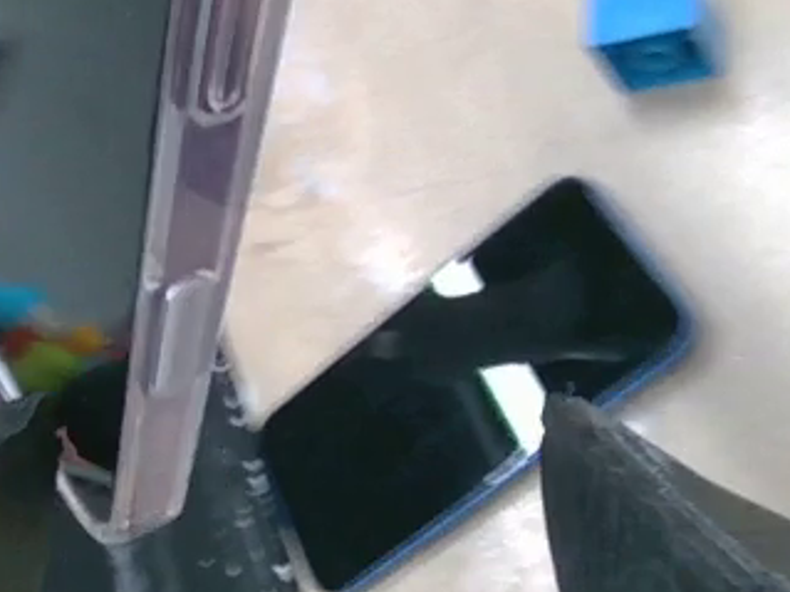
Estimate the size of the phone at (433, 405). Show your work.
Real span: about 14.3 cm
Edges: (285, 513), (641, 254)
Apparent span = sqrt((641 - 285)^2 + (513 - 254)^2) = 440 px
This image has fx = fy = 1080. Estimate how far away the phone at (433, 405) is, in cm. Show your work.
Depth = focal length * real span / apparent span = 1080 * 14.3 / 440 = 35.1 cm
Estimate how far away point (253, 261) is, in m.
0.41
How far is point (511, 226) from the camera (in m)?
0.34
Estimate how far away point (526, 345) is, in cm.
33.0
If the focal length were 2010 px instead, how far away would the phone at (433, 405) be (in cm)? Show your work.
Depth = focal length * real span / apparent span = 2010 * 14.3 / 440 = 65.3 cm
